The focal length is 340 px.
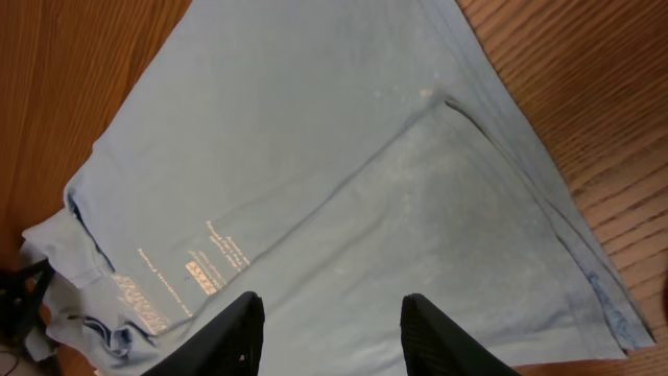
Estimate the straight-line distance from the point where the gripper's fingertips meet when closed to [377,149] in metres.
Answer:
0.150

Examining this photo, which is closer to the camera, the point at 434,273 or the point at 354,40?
the point at 354,40

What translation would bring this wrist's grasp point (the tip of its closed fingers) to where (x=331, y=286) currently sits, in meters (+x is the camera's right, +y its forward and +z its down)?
(0.000, 0.193, 0.050)

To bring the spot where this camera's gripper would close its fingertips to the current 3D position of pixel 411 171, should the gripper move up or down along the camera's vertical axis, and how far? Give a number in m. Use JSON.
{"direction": "up", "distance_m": 0.045}

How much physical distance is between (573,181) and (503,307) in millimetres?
98

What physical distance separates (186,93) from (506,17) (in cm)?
23.4

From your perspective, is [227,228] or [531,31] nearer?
[531,31]

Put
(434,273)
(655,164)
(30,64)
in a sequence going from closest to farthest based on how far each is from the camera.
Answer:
(655,164) < (434,273) < (30,64)

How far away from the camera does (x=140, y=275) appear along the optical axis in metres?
0.401

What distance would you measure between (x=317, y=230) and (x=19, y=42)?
0.358m

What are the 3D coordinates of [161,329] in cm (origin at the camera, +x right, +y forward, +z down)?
(-21.5, 42.5, 18.1)

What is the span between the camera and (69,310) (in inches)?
20.32

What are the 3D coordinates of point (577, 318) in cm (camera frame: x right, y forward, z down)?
(15.8, 21.5, 8.4)

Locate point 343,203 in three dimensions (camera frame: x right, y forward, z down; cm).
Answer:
(1.0, 25.4, 1.2)

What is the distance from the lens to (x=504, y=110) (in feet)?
0.626

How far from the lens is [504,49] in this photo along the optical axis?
0.593 ft

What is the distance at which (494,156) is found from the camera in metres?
0.201

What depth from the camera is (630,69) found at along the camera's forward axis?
0.537 feet

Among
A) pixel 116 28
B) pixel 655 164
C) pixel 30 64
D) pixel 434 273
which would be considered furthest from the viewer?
pixel 30 64

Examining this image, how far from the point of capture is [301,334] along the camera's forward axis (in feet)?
1.065

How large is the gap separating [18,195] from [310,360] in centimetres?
44.7

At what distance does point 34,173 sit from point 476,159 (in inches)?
19.78

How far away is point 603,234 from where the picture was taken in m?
0.194

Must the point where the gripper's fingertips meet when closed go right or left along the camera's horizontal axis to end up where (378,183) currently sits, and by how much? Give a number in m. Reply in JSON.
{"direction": "right", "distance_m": 0.033}

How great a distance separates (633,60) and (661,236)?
0.319 feet

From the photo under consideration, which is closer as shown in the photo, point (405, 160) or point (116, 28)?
point (405, 160)

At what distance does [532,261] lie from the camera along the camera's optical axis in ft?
0.702
